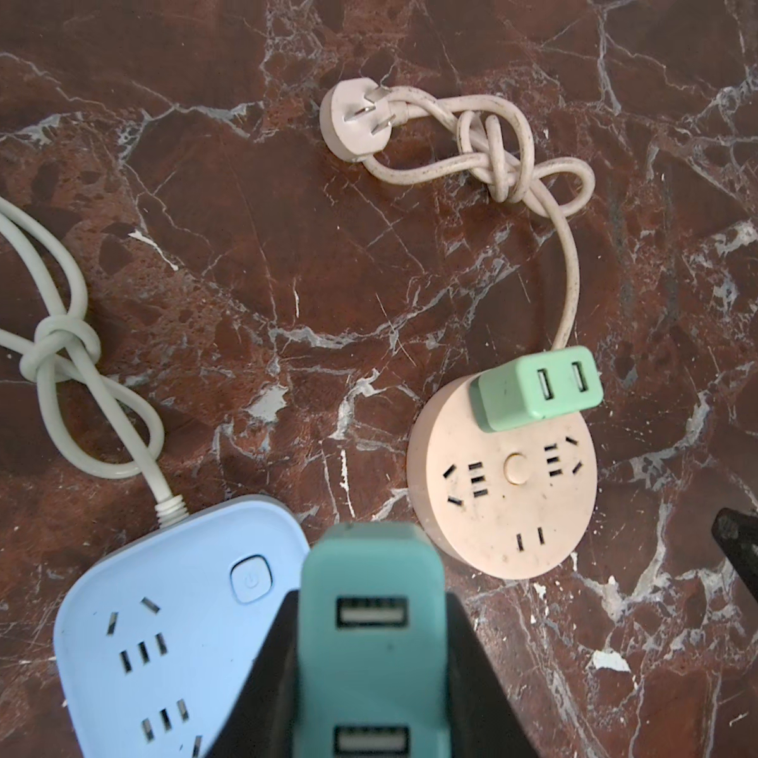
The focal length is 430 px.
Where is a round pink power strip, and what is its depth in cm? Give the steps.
Pixel: (500, 485)
Endpoints: (408, 448), (591, 514)
Apparent size = √((591 − 408)² + (514 − 448)²) = 195 px
Real size ≈ 10.4 cm
Depth = focal length × real size / apparent size = 430 × 10.4 / 195 = 22.9 cm
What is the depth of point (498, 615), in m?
0.237
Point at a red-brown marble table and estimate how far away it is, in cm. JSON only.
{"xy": [238, 263], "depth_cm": 22.3}
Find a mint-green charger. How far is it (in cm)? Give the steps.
Pixel: (534, 393)
Endpoints: (526, 356), (543, 419)
Apparent size = √((543 − 526)² + (419 − 356)²) = 65 px
Real size ≈ 2.5 cm
Depth = focal length × real size / apparent size = 430 × 2.5 / 65 = 16.5 cm
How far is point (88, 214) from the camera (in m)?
0.206
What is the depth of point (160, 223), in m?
0.215
